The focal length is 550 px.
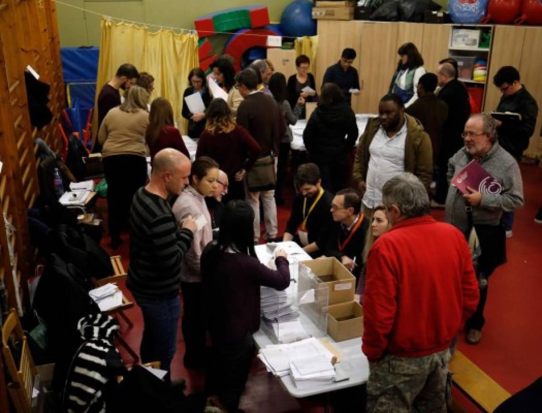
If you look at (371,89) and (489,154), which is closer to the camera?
(489,154)

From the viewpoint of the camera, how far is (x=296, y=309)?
319cm

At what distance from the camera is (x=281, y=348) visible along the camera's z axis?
2881 millimetres

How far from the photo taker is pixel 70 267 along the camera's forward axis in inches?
145

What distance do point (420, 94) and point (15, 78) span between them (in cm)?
396

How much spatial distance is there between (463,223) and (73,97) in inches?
278

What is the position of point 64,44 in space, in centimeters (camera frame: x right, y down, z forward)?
(-361, -283, 964)

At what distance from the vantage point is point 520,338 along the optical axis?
423 cm

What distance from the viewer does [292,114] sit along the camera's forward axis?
21.3 ft

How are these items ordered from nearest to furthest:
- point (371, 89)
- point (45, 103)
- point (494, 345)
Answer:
1. point (494, 345)
2. point (45, 103)
3. point (371, 89)

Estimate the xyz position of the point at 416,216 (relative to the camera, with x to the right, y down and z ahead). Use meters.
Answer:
(0.64, 0.04, 2.46)

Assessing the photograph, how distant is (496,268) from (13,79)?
476 centimetres

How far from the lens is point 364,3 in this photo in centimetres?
955

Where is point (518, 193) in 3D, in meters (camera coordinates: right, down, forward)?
(1.62, -0.08, 3.62)

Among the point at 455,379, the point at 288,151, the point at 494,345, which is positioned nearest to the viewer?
the point at 455,379

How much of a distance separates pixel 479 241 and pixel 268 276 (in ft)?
5.66

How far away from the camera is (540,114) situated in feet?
27.3

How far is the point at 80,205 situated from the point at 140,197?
2421 millimetres

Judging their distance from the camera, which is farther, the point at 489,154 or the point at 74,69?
the point at 74,69

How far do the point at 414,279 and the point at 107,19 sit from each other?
7273mm

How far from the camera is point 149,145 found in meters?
4.89

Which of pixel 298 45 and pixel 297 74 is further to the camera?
pixel 298 45

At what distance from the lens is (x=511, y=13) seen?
8141 millimetres
